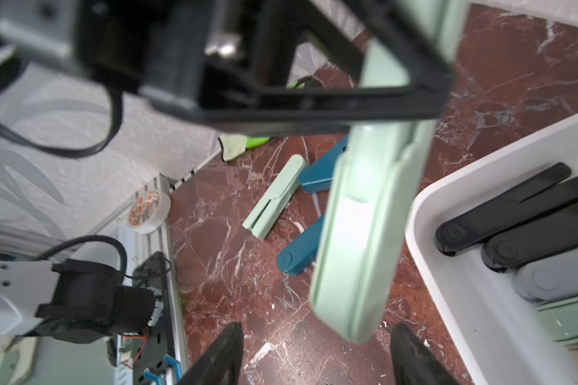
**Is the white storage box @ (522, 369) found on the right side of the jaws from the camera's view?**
Yes

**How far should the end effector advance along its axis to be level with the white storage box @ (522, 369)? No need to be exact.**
6 cm

